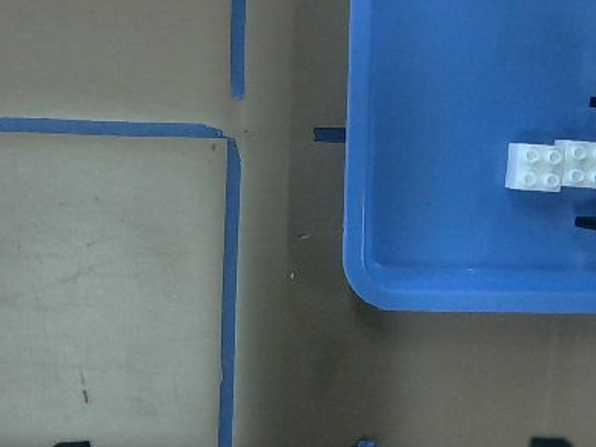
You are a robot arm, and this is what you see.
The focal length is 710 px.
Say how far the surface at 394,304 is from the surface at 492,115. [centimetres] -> Somewhere around 15.3 cm.
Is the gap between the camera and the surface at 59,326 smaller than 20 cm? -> No.
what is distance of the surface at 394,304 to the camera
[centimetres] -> That's 49.5 cm.
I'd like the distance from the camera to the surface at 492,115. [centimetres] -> It's about 51.5 cm away.
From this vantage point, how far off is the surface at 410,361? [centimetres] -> Its depth is about 53.4 cm.
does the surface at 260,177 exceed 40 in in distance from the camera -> No.
